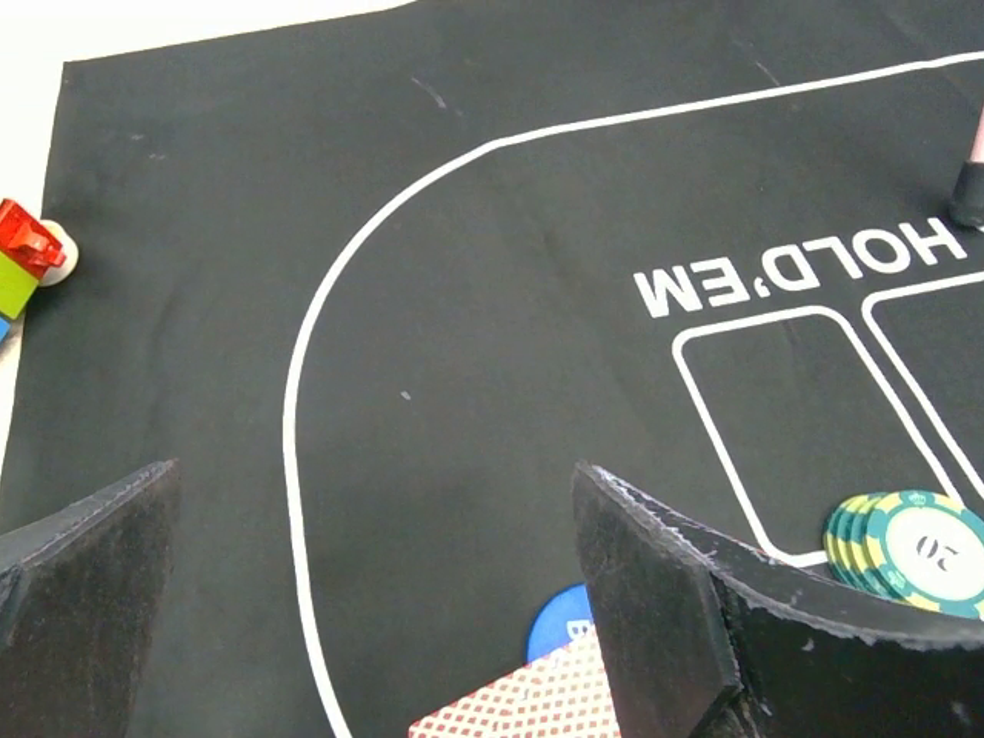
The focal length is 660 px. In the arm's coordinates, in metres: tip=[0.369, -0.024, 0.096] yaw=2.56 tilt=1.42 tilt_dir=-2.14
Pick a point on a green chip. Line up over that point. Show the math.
Green chip: pixel (935, 554)
Where the gripper would land: (405, 584)
Gap right in the picture ~ 0.162 m
Gap up in the picture ~ 0.003 m
Picture right, in the arm's axes = (cos(yaw), sin(yaw)) = (cos(2.56), sin(2.56)) = (-0.836, 0.549)
Picture up, in the arm's axes = (-sin(yaw), cos(yaw)) = (-0.549, -0.836)
Move = gap right * picture right + gap up * picture up = 0.162 * (-0.836, 0.549) + 0.003 * (-0.549, -0.836) = (-0.137, 0.086) m
New position = tip + move = (0.369, -0.024) + (-0.137, 0.086) = (0.232, 0.062) m
Length of the move = sqrt((-0.137)**2 + 0.086**2) = 0.162 m
Lined up already (within 0.02 m)? 0.162 >= 0.02, so no
